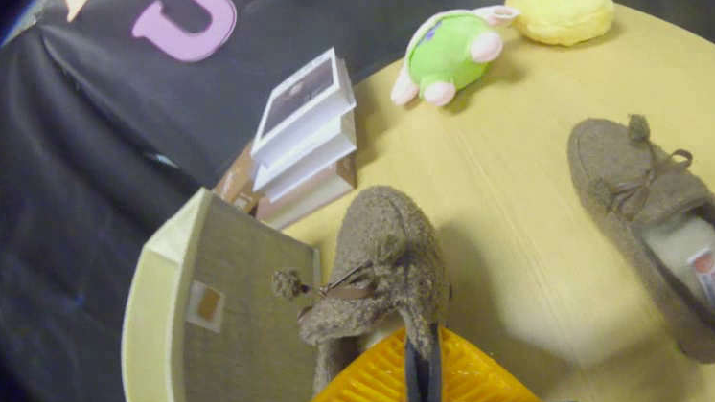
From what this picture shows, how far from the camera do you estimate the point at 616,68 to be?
0.866 ft

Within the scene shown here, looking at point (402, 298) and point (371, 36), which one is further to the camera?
point (371, 36)

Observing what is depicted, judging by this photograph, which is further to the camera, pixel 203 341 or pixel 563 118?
pixel 563 118

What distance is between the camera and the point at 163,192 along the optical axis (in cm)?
89.5

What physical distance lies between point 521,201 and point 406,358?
0.22 m

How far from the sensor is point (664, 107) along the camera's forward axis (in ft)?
0.66

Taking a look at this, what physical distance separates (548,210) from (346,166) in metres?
0.28

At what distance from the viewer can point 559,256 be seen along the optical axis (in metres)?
0.22

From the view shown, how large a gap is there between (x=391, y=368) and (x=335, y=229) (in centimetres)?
30.0

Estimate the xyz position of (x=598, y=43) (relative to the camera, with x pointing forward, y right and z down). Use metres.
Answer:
(0.300, 0.329, -0.276)

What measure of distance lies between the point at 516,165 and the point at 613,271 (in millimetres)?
163

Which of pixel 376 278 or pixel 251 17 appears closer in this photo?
pixel 376 278

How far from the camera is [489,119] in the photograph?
13.83 inches

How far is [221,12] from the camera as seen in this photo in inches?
24.01

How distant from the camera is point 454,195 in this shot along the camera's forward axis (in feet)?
1.06

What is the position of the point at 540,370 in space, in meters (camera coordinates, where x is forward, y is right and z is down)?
(0.174, 0.129, 0.150)

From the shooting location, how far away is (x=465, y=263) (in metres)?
0.27
